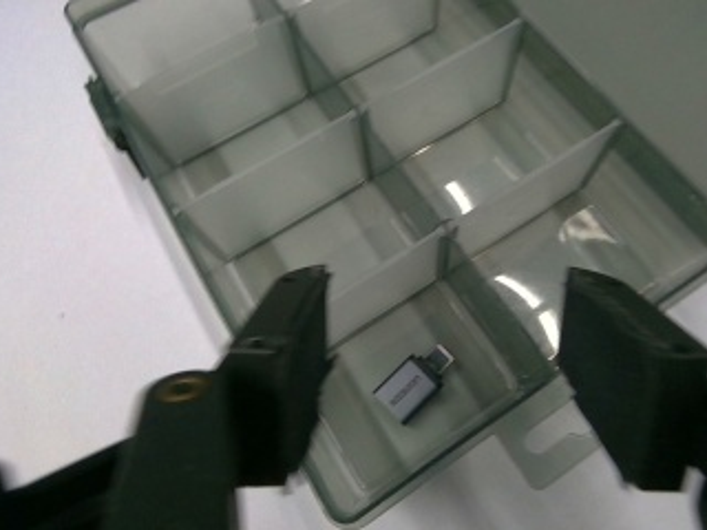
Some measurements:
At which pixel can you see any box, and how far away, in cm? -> (x=372, y=208), 18.1 cm
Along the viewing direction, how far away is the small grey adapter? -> 15.2 cm
